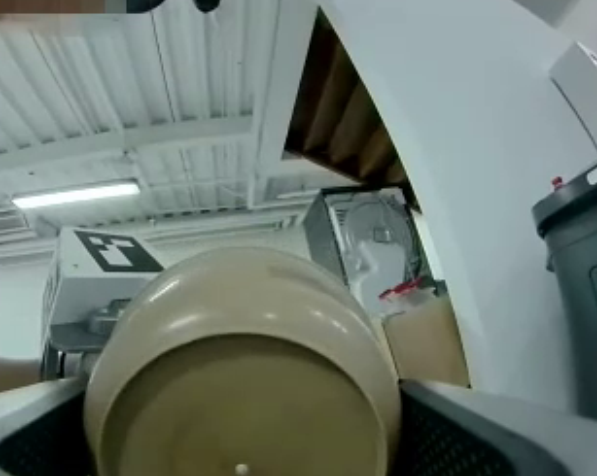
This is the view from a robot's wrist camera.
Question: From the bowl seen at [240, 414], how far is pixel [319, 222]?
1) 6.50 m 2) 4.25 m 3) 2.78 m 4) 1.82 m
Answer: 4

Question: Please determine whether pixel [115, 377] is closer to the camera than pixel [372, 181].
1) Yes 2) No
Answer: 1

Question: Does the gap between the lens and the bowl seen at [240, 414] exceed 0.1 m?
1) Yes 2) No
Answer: 2

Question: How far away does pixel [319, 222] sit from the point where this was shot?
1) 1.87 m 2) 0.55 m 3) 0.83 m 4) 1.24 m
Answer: 1

